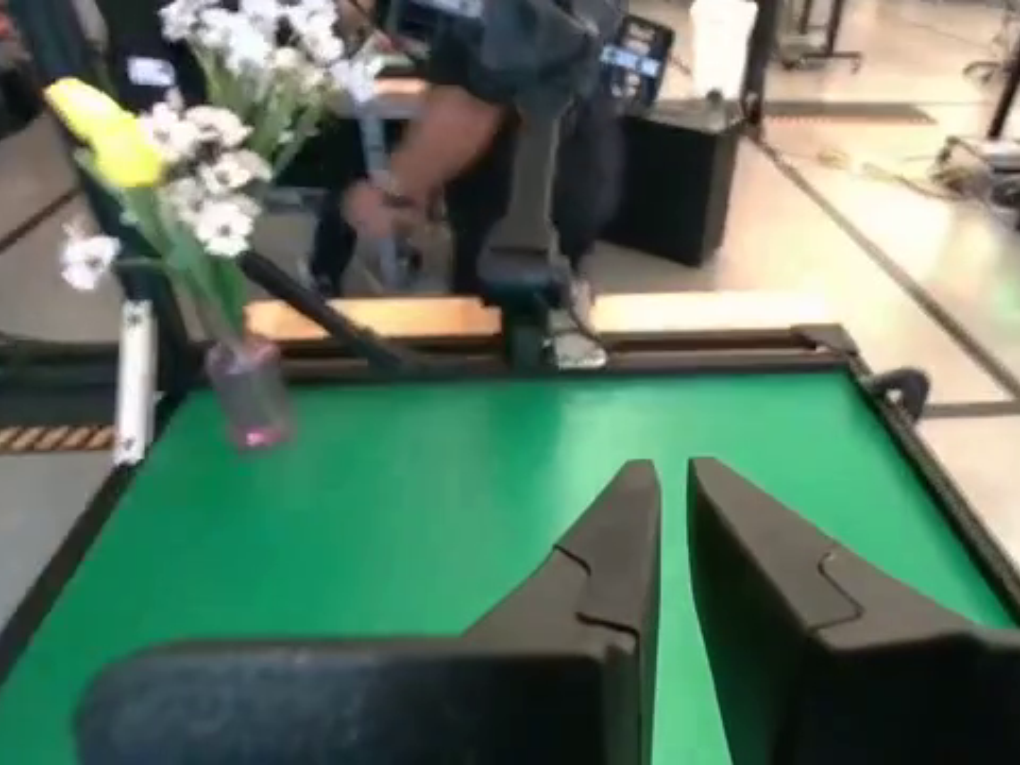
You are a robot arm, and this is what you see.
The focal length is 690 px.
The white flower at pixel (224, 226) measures 4 centimetres across.
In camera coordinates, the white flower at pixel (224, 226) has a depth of 48 centimetres.
